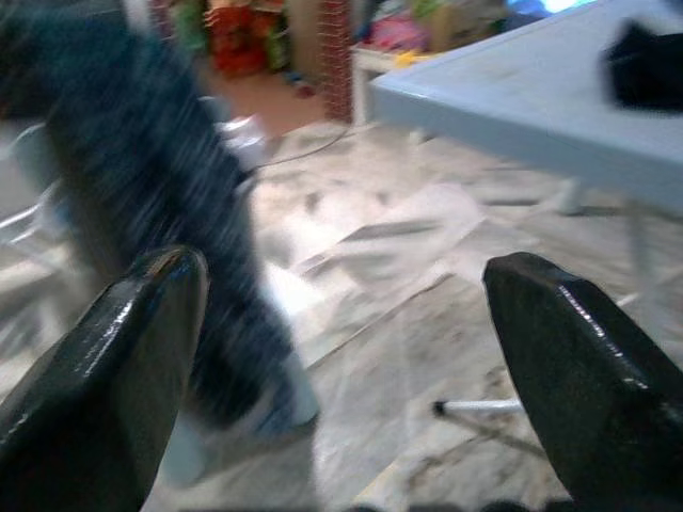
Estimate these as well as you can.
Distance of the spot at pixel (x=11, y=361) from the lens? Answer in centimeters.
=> 112.0 cm, roughly.
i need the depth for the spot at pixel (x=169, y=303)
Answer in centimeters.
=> Depth: 7.6 cm.
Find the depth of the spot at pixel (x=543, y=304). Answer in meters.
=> 0.077 m from the camera.
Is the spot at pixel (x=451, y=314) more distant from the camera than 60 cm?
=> yes
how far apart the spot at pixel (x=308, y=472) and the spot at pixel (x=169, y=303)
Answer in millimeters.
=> Roughly 891 mm in a straight line.
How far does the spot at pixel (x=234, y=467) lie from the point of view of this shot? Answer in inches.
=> Maybe 34.2 in.
